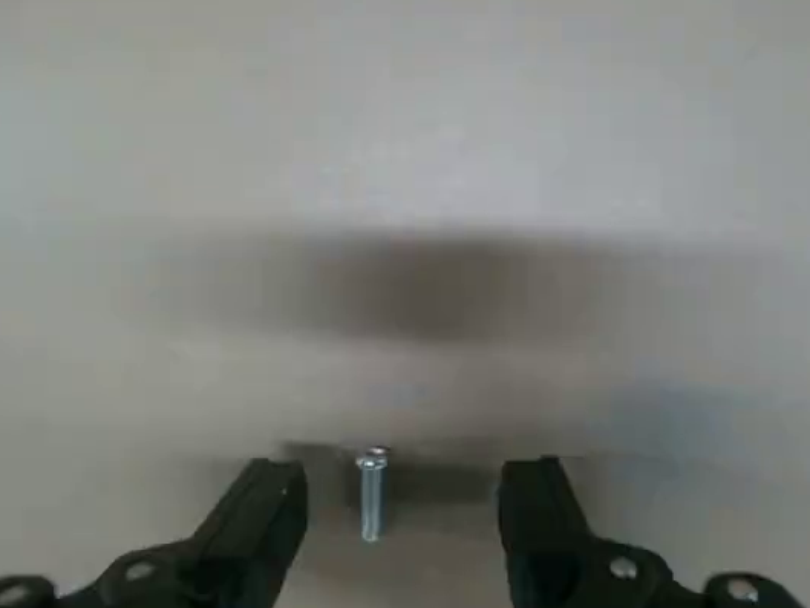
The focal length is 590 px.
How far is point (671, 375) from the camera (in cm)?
16.6
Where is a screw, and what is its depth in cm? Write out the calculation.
Pixel: (372, 461)
Edge pixels: (372, 447), (372, 541)
Apparent size = 541 - 447 = 94 px
Physical size ≈ 2.8 cm
Depth = focal length · physical size / apparent size = 590 · 2.8 / 94 = 17.6 cm
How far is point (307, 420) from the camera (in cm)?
17.2
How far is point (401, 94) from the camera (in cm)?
16.0
